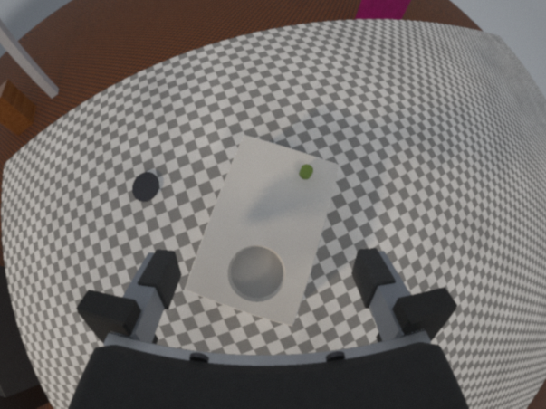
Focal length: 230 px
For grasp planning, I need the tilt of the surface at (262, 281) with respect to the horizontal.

0°

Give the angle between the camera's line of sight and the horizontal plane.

76°

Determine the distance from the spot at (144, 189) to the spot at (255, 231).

10 cm

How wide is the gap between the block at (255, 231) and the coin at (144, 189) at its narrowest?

6 cm

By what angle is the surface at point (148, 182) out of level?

0°

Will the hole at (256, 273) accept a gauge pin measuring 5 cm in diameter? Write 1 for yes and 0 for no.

0

